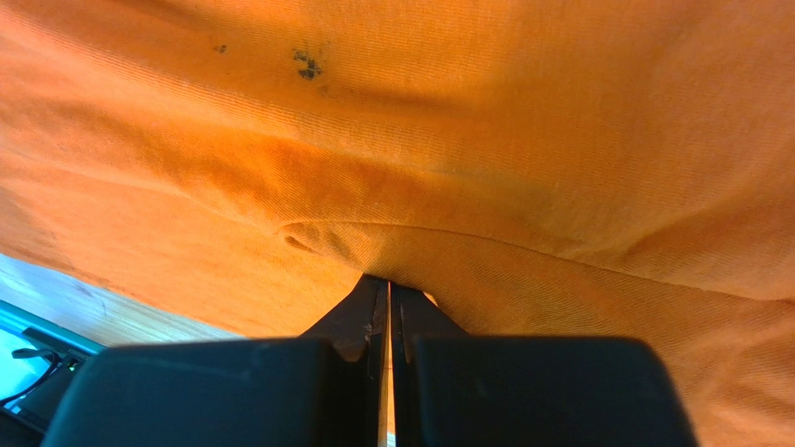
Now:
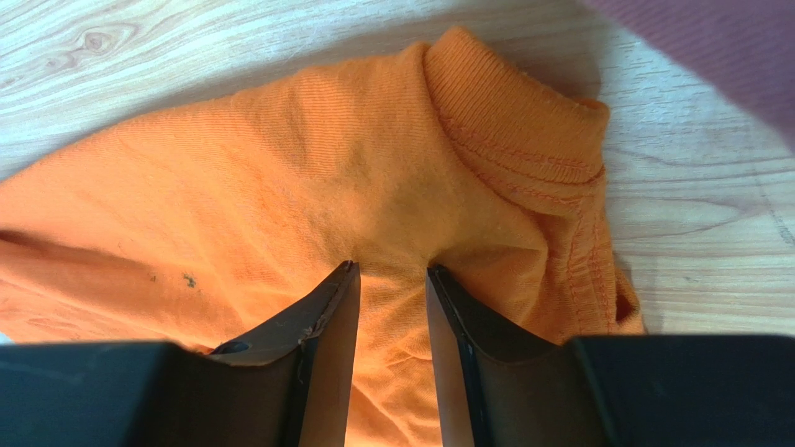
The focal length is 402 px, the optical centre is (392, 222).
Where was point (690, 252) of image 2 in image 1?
out of view
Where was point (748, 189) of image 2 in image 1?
out of view
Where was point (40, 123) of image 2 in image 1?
out of view
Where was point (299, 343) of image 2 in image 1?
on the gripper
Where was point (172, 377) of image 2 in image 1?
on the gripper
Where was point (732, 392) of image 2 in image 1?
on the gripper
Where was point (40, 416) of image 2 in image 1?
on the gripper
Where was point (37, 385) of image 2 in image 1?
on the gripper
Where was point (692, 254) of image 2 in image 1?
out of view
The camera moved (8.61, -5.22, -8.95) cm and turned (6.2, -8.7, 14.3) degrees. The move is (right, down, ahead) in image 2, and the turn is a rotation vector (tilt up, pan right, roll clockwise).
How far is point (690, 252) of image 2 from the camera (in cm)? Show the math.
In image 1: out of view, so can't triangulate
Estimated depth ≈ 11.2 cm
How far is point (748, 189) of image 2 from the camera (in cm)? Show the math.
In image 1: out of view, so can't triangulate
Estimated depth ≈ 9.6 cm
